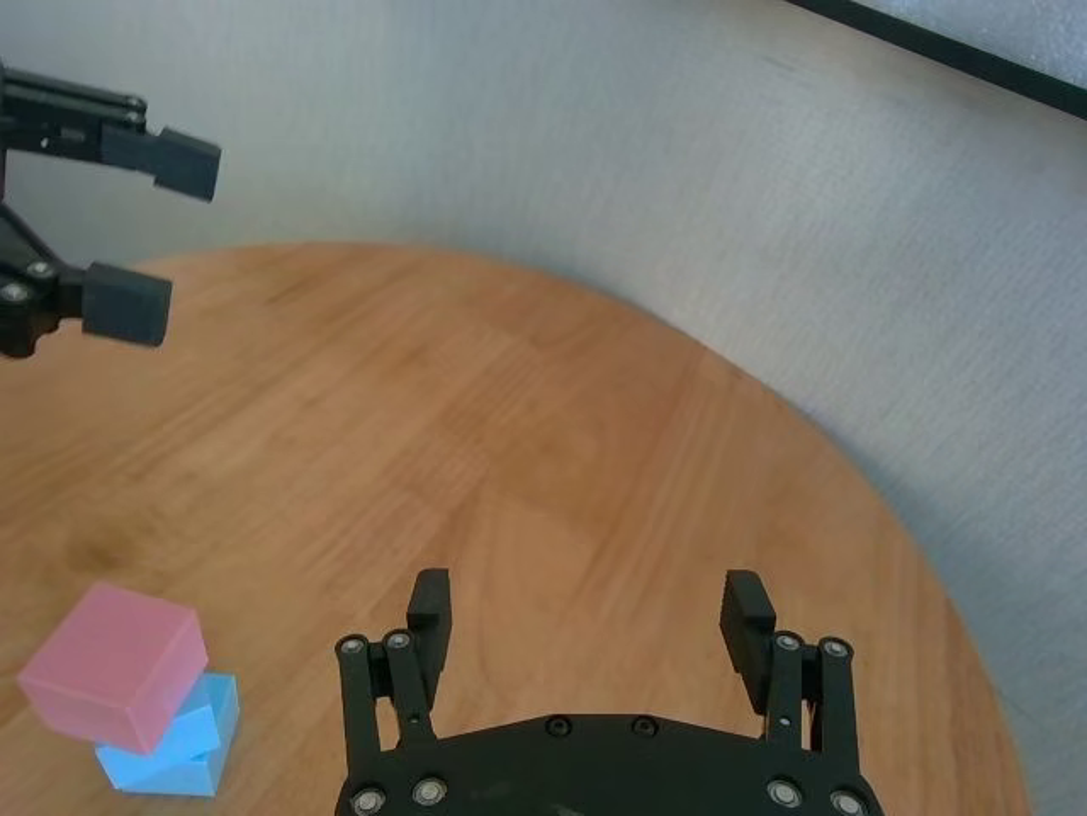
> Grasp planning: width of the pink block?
39 mm
